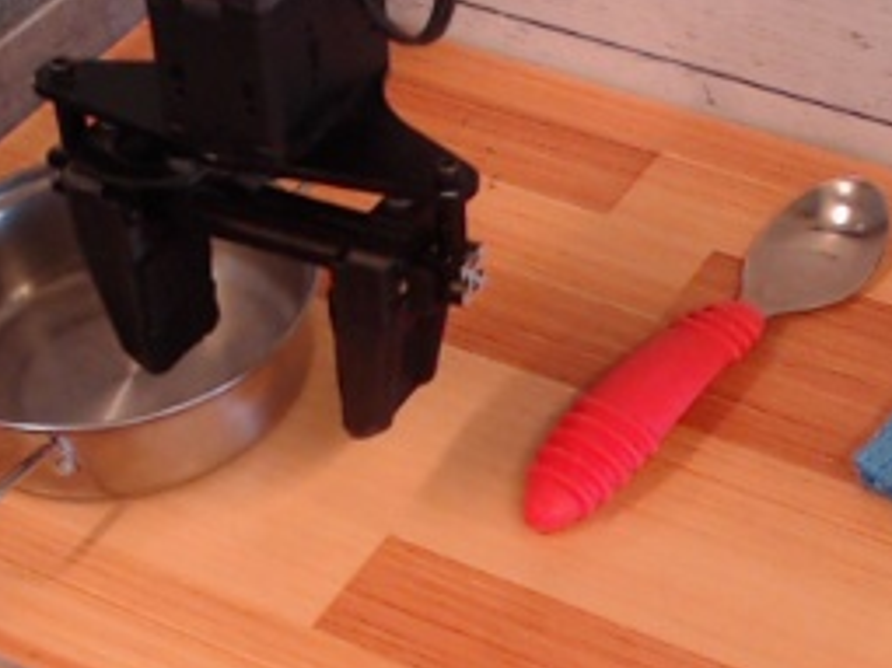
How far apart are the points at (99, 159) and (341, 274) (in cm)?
6.3
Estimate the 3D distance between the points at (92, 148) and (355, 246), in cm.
6.7
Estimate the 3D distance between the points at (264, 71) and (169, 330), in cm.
8.8
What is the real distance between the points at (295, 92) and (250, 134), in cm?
1.2
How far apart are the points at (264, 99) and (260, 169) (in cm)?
1.7
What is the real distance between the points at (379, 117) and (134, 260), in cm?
6.5
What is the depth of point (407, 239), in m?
0.432
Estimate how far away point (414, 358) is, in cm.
47.1
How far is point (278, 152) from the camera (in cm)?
42.6
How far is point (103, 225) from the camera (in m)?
0.452
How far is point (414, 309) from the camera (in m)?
0.443
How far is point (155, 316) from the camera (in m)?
0.473
